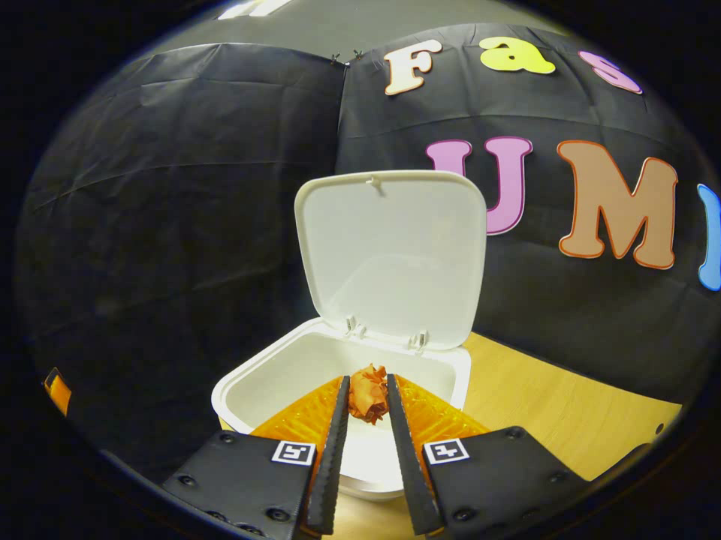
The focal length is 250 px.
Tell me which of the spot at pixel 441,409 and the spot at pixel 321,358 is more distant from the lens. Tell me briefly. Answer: the spot at pixel 321,358
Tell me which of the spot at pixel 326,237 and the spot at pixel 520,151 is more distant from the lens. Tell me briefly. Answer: the spot at pixel 520,151
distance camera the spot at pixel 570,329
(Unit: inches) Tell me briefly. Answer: It's roughly 17.7 in from the lens.
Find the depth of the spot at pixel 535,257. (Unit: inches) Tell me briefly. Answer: About 20.0 in from the camera.
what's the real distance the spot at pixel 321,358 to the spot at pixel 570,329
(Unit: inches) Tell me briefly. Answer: About 24.3 in.
